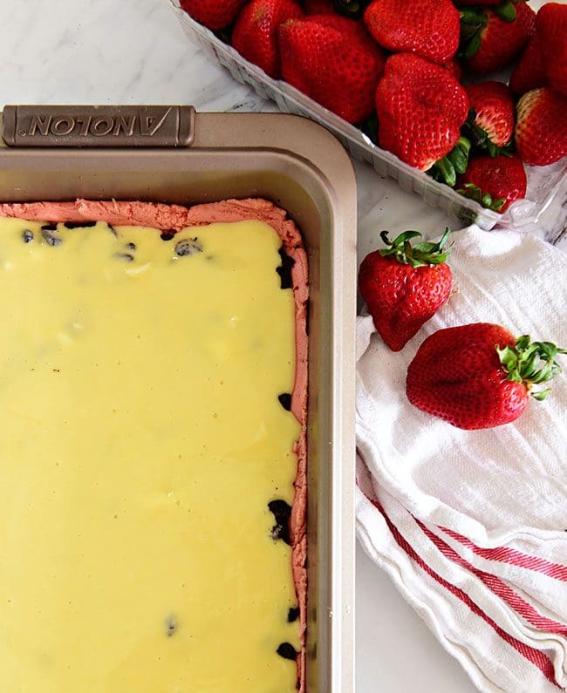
The width across the strawberry @ (479, 375) works out to 4.3 cm.
Looking through the camera, the strawberry @ (479, 375) is about 49.1 cm away.
Judging from the image, the strawberry @ (479, 375) is about 6.4 cm long.
Looking through the camera, the strawberry green calyx @ (416, 250) is about 50.2 cm away.
